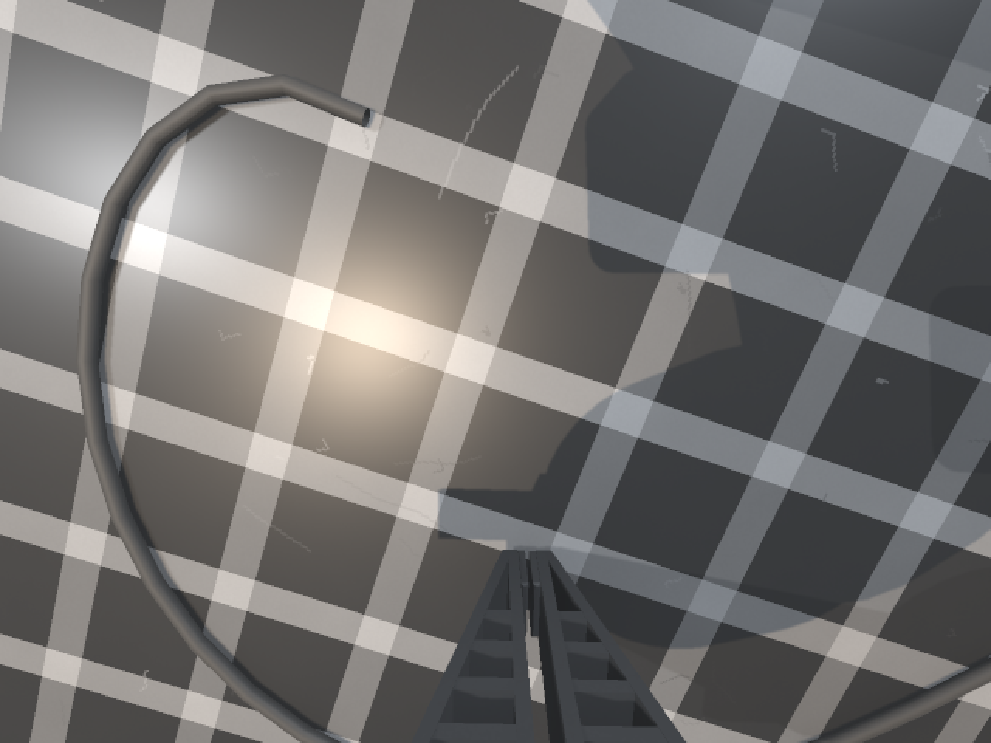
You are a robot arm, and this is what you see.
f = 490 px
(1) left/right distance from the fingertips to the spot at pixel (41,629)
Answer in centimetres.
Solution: Maybe 15.1 centimetres left.
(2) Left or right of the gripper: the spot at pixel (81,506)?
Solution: Pretty sure it's left.
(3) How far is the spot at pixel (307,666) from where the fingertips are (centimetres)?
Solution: Approximately 7.7 centimetres.
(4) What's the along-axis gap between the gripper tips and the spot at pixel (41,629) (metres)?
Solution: 0.007 metres along the approach axis.
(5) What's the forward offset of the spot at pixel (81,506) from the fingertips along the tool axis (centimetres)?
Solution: 0.6 centimetres from the fingertips.
